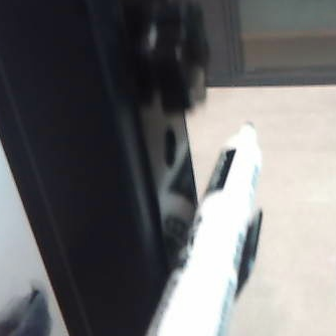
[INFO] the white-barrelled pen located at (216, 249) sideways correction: 0.4 cm right.
